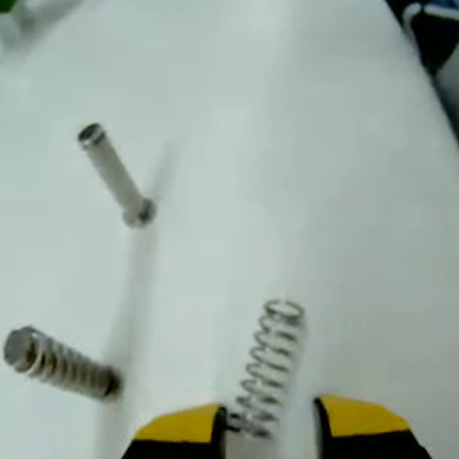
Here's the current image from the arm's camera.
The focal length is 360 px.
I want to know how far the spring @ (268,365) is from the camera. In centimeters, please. 13.2
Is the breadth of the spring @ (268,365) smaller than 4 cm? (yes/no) yes
